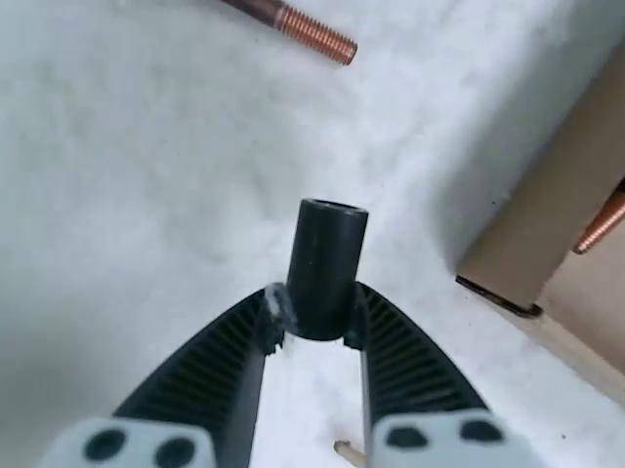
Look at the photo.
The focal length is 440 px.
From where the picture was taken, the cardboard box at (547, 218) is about 153 millimetres away.
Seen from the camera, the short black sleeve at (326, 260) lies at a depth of 117 millimetres.
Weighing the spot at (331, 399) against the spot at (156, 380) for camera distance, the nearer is the spot at (156, 380).
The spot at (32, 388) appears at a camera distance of 163 millimetres.
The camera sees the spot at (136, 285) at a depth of 165 millimetres.
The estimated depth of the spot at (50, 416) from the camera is 165 millimetres.
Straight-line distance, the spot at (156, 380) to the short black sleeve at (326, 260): 49 millimetres.
